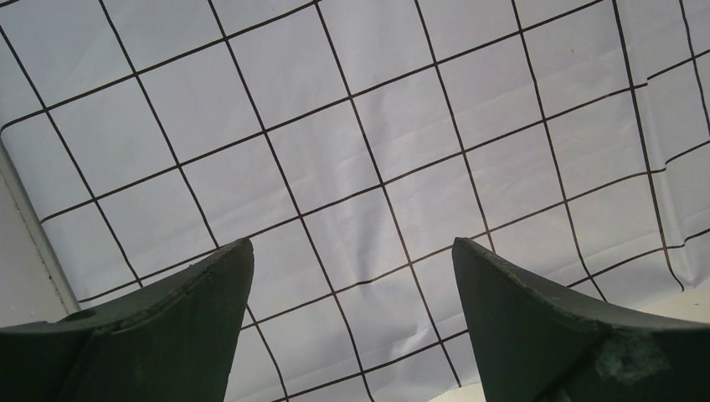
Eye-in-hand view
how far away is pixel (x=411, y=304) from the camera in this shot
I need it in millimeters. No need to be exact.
358 millimetres
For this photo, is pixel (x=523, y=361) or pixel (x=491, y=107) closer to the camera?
Pixel (x=523, y=361)
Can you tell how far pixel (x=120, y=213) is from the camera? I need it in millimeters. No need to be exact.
324 millimetres
